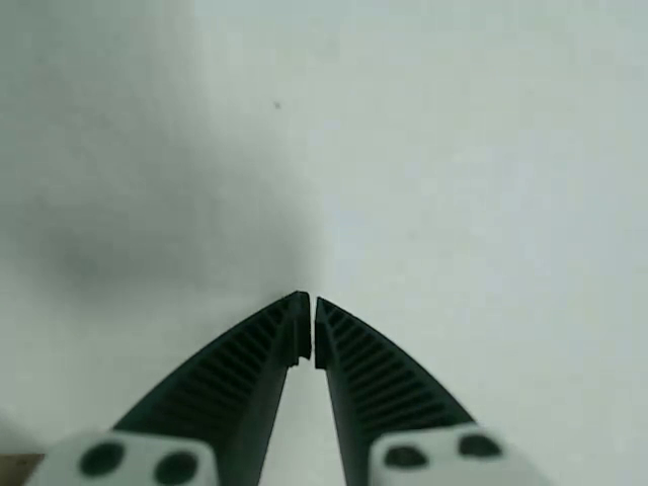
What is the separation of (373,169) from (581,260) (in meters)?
0.077

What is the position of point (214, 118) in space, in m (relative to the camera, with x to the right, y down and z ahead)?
(-0.031, -0.033, 0.119)

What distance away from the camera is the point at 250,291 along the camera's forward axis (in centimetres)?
14.0

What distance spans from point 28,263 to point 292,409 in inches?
3.85

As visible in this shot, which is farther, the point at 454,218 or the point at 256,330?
the point at 454,218

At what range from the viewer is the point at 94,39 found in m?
0.110

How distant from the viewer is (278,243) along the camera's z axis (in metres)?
0.135

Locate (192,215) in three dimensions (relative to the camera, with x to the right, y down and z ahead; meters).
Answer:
(-0.040, -0.008, 0.130)

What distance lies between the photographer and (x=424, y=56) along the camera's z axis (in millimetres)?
119

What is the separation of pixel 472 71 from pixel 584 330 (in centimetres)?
10.0

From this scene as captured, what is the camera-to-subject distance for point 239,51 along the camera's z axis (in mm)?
114

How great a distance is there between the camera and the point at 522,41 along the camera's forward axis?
4.67 inches

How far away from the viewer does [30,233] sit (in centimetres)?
12.8

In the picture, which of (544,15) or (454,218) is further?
(454,218)

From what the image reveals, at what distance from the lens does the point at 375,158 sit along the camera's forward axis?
12.9cm

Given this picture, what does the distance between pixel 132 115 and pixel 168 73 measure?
0.049 feet

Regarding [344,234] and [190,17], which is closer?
[190,17]

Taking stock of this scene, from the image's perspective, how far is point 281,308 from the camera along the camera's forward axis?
12.2cm

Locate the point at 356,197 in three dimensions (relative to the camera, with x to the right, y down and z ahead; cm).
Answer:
(0.7, -1.3, 13.3)

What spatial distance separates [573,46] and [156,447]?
133mm

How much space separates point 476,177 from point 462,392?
8.2cm
